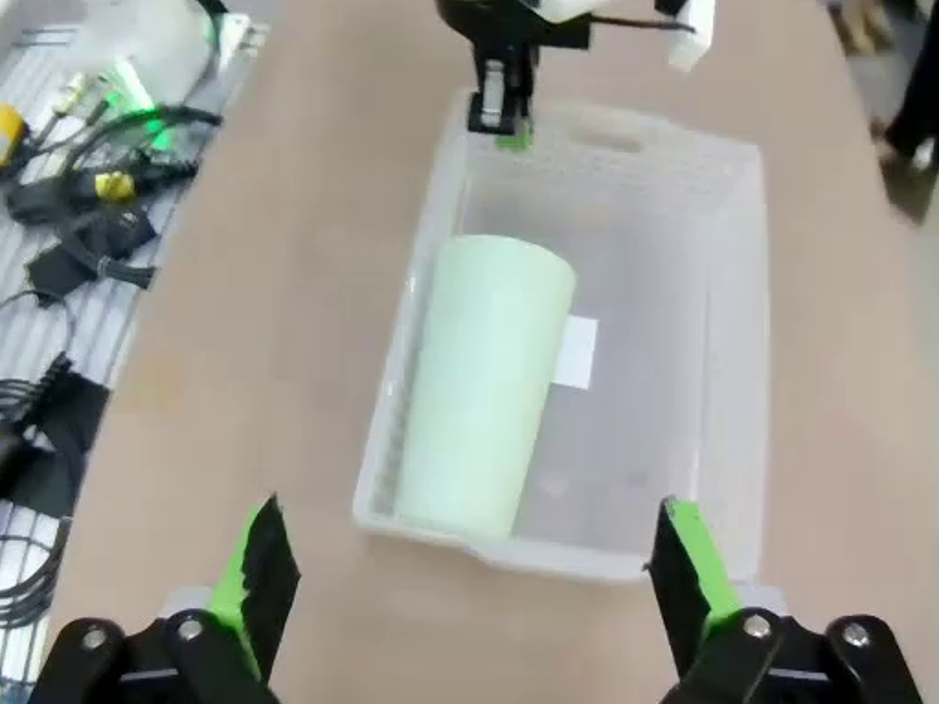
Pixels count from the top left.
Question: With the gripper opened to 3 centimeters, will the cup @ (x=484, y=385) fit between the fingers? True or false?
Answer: False.

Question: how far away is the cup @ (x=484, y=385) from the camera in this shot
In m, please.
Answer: 0.333 meters.

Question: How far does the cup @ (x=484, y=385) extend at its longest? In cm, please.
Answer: 15.4 centimeters.

